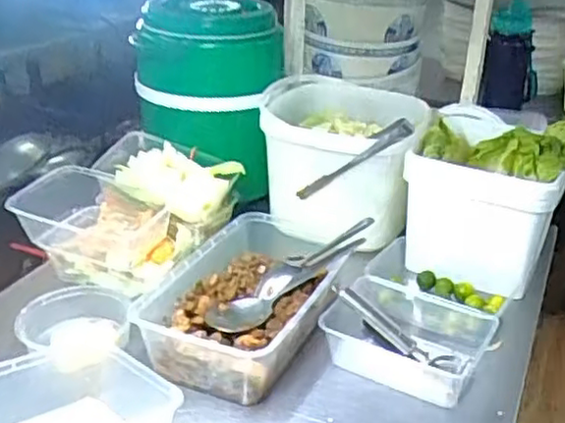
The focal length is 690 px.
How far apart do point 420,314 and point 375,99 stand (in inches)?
13.82

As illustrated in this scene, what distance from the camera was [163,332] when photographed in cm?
66.9

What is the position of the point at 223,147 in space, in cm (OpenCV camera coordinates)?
(-8.4, -9.3, 102.0)

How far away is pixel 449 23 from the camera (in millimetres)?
2105

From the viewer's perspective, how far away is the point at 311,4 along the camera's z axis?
3.337 feet

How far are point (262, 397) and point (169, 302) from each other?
14.3cm

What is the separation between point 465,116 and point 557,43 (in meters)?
1.394

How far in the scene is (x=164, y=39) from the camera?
0.955 metres

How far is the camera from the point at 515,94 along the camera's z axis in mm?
1176

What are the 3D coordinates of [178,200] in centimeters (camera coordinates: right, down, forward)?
(-13.2, -1.4, 91.0)

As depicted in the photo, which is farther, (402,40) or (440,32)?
(440,32)

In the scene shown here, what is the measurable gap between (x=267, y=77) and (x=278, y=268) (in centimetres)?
34.0

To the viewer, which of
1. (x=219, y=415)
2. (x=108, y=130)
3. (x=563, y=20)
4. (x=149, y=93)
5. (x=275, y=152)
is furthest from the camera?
(x=108, y=130)

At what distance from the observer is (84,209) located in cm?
91.9

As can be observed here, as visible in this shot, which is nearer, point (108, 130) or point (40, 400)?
point (40, 400)

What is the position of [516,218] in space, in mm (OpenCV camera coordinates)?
(278, 8, 793)

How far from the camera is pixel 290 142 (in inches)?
34.04

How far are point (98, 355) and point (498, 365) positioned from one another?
1.527ft

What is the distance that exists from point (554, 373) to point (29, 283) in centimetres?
142.1

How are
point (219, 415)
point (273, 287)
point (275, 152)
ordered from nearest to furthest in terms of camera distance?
point (219, 415) < point (273, 287) < point (275, 152)

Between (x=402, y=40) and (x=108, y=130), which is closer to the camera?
(x=402, y=40)

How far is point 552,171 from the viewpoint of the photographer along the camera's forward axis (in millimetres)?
832

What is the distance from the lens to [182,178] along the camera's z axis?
0.921 meters
